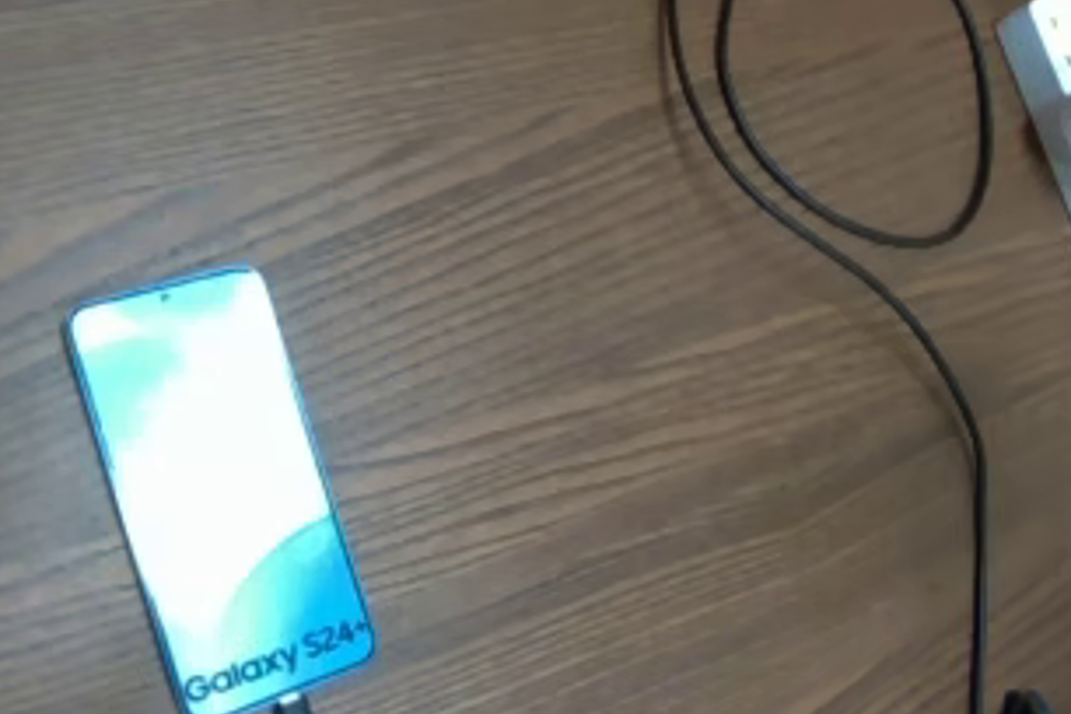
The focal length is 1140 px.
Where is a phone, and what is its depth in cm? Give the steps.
Pixel: (183, 372)
Edge pixels: (157, 286), (282, 690)
Size in pixels = √((282 − 157)² + (690 − 286)²) = 423 px
Actual size ≈ 15.5 cm
Distance from the camera = focal length × actual size ÷ size in pixels = 1140 × 15.5 ÷ 423 = 41.8 cm
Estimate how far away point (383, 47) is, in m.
0.486
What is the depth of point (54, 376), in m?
0.412
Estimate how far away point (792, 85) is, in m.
0.564
